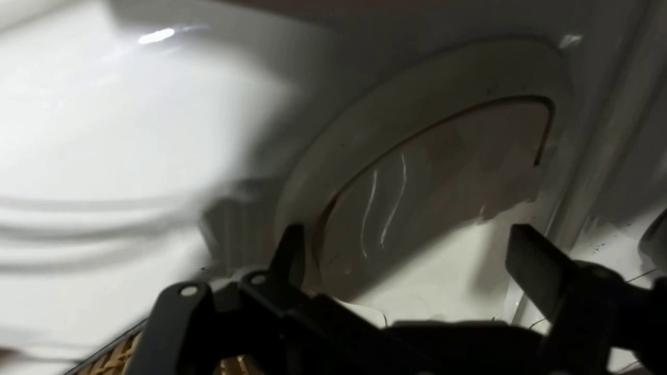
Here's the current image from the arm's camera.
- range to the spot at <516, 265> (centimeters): 15.4
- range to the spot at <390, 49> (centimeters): 12.1
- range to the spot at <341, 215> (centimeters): 16.0
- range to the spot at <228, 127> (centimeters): 12.4
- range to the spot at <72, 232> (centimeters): 13.5
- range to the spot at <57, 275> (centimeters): 14.8
